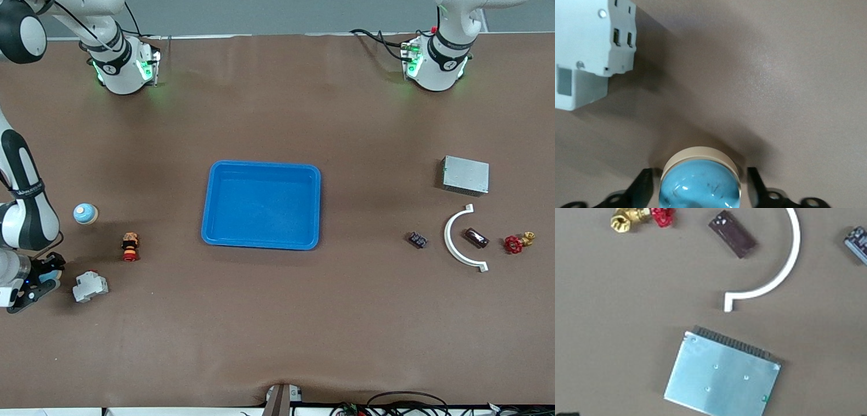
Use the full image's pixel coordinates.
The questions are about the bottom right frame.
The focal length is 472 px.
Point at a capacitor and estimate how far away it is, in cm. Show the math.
Position in the image: (732, 236)
Opposite edges: (716, 215), (751, 252)
Size in pixels = sqrt((751 - 716)**2 + (252 - 215)**2) = 51 px
True size ~ 6.5 cm
Distance = focal length * true size / size in pixels = 472 * 6.5 / 51 = 60.2 cm
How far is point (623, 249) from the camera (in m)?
0.634
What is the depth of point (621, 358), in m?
0.655
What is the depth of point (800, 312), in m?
0.634
